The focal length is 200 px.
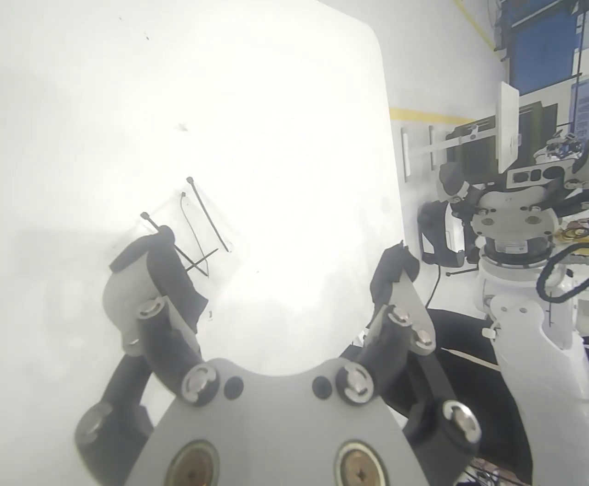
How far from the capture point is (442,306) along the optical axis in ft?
8.941

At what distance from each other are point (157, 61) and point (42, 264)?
0.212 m

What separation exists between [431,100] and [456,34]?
1.289m

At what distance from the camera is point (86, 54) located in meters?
0.174

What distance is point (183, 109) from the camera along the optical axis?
0.220m

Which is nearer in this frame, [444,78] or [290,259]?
[290,259]

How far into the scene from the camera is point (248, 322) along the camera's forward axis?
0.884ft

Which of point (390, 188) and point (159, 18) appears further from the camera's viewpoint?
point (390, 188)

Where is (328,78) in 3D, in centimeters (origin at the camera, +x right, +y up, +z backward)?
(7.8, 28.2, -35.3)

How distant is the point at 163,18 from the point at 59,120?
14.8 centimetres

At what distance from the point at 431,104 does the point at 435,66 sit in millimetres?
446

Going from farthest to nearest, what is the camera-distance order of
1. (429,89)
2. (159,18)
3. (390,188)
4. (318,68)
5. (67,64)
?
1. (429,89)
2. (390,188)
3. (318,68)
4. (159,18)
5. (67,64)

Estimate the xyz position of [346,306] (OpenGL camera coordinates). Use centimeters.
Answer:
(12.3, -12.6, -39.8)

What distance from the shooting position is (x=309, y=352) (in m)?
0.338

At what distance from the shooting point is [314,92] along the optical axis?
334mm

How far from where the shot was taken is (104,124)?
0.596 feet

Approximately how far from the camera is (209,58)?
0.235m

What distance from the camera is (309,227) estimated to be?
336mm

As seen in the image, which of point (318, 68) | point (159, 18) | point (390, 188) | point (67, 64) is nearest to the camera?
point (67, 64)

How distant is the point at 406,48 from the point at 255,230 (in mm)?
2657

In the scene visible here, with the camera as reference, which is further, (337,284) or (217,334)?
(337,284)

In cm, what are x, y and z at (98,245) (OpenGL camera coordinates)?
(-16.2, -0.4, -18.0)

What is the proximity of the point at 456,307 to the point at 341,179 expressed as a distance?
3763 mm
